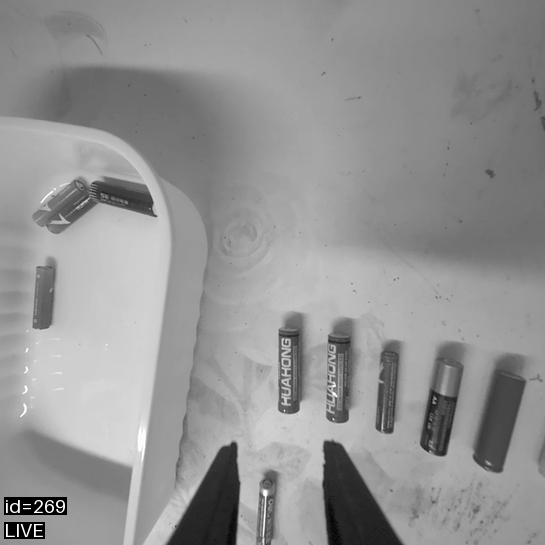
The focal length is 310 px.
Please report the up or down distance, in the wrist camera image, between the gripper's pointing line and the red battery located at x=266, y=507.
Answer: 121 mm down
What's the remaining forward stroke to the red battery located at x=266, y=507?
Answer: 51 mm
